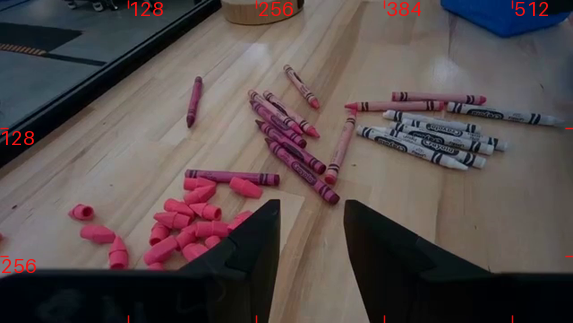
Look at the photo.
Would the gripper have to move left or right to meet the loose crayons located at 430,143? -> right
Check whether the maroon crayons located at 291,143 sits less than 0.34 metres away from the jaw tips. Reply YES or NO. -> YES
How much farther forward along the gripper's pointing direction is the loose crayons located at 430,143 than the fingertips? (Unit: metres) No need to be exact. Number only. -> 0.14
